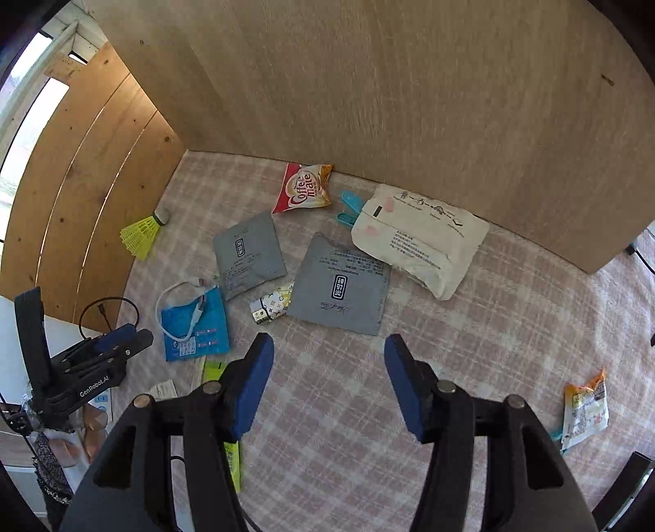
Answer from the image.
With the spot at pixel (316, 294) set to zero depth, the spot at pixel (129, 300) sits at nine centimetres.
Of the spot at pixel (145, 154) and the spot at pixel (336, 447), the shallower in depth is the spot at pixel (336, 447).
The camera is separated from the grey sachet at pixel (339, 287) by nineteen centimetres.
